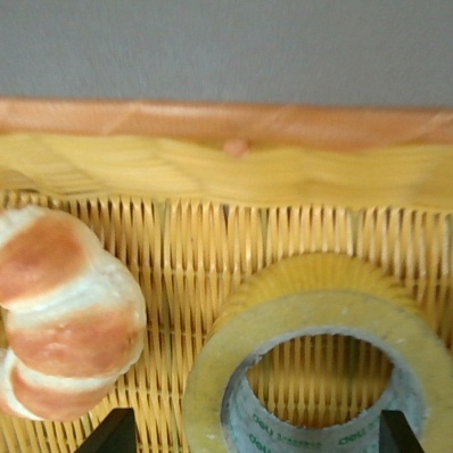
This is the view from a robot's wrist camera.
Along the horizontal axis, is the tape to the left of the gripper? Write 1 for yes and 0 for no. 0
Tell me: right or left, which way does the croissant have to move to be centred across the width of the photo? right
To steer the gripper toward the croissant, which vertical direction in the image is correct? up
